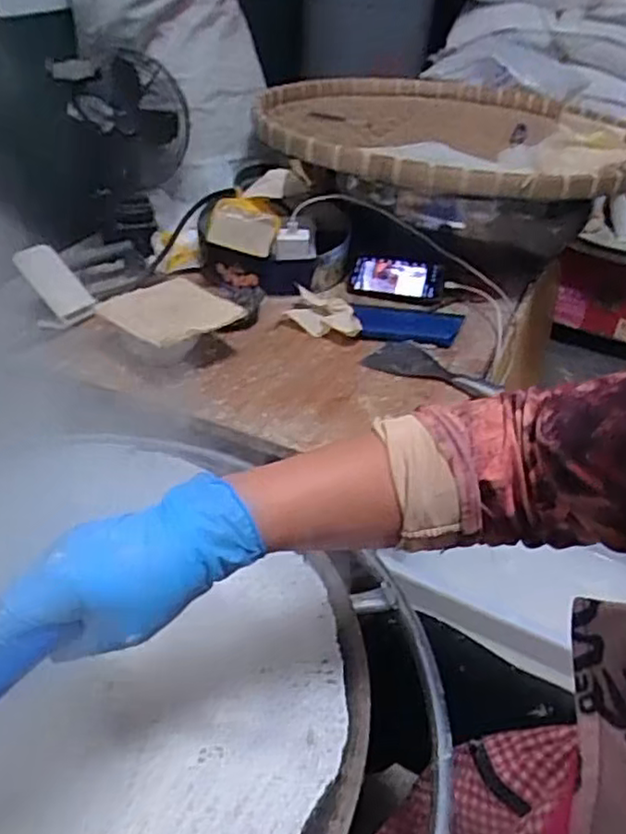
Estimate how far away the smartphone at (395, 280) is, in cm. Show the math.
Edges: (350, 274), (441, 286)
Actual size parallel to the image plane ≈ 15.7 cm
Apparent size = √((441 - 350)² + (286 - 274)²) = 92 px
Focal length ≈ 680 px
Distance from the camera = focal length × actual size / apparent size = 680 × 15.7 / 92 = 116.0 cm
